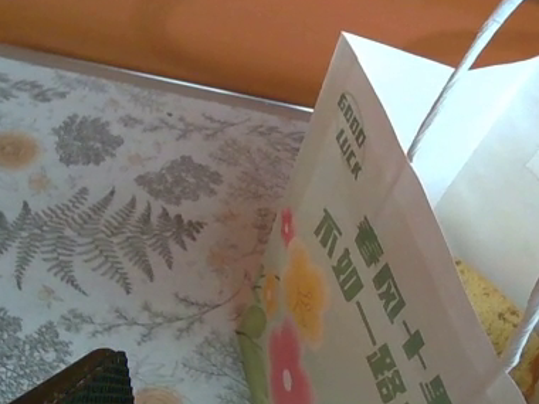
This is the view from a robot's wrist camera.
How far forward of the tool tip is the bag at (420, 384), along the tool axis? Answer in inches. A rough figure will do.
3 in
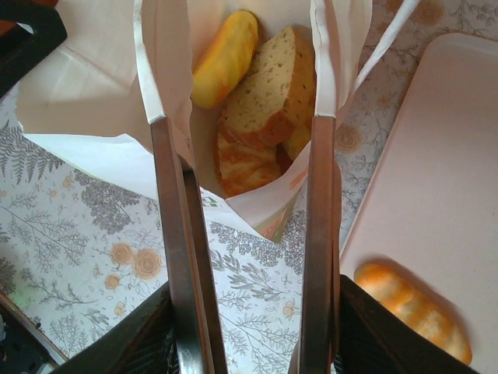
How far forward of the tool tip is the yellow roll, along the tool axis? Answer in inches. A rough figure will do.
8 in
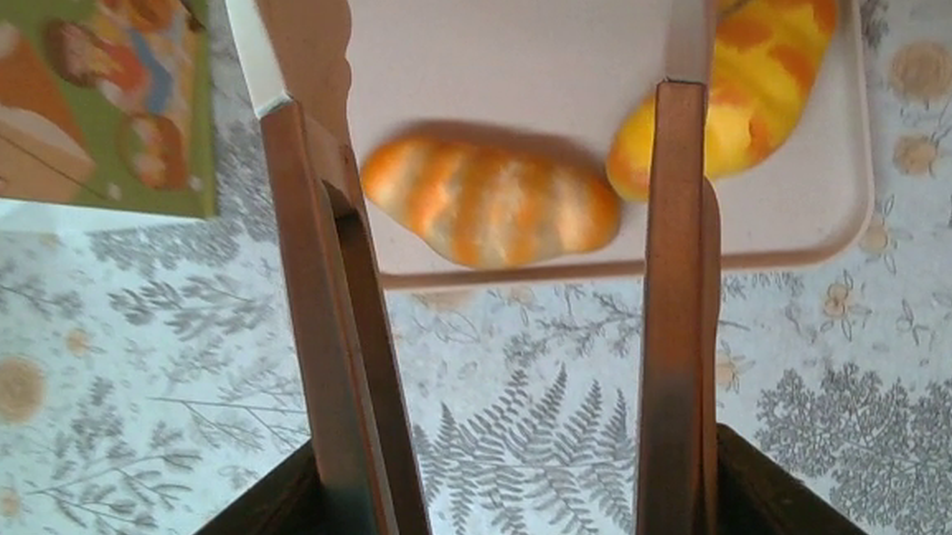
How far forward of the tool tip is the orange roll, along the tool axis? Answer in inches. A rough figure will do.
8 in
